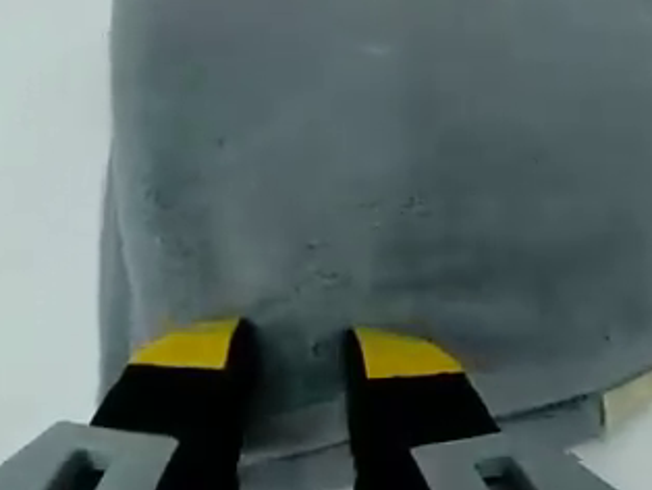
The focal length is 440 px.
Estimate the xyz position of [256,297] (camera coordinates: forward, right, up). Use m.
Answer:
(0.121, -0.019, -0.015)

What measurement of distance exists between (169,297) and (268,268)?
3.0 cm

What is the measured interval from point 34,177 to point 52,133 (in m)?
0.019

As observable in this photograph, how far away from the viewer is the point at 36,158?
0.463 ft

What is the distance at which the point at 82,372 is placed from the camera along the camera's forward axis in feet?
0.419

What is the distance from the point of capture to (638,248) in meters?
0.130

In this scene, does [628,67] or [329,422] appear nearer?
[329,422]

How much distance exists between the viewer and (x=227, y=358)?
9.6 centimetres

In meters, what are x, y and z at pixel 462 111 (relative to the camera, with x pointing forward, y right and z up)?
(0.132, 0.044, 0.041)

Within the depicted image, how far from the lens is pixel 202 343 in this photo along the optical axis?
100 millimetres

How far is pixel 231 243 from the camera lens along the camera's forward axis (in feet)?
0.404

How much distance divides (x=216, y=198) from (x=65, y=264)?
2.49 inches

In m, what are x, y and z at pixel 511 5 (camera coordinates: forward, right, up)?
(0.142, 0.076, 0.089)

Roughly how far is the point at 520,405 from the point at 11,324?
0.171 m

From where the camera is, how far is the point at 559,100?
0.446 feet

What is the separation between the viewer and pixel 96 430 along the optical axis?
2.66 inches

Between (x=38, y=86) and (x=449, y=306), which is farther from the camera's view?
(x=38, y=86)

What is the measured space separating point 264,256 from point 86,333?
0.069 metres

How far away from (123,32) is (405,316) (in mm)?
133

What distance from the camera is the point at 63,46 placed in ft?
0.497

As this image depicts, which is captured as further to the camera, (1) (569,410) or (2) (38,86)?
(2) (38,86)
